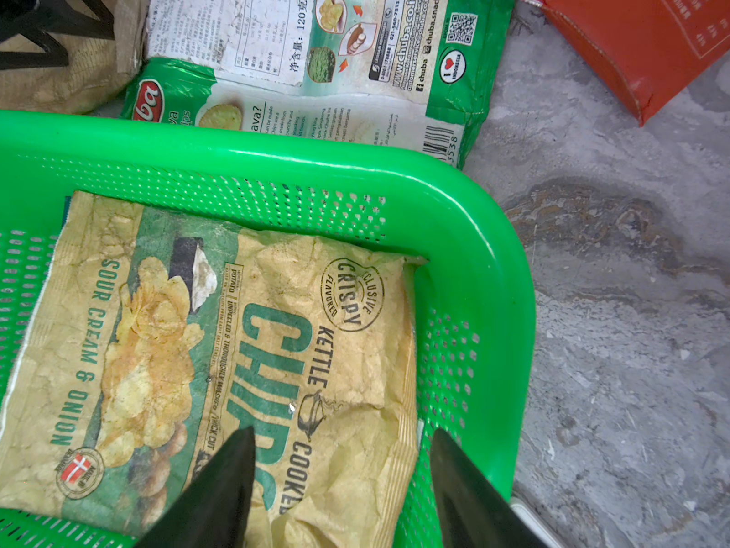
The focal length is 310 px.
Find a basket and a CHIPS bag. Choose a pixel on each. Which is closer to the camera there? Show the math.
Basket: at (253, 146), depth ≈ 14.3 cm
CHIPS bag: at (159, 355), depth ≈ 21.5 cm
Compare the depths: 14.3 < 21.5
Closer: basket
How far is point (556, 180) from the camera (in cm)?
20.8
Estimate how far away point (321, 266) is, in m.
0.196
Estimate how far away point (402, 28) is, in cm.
22.7
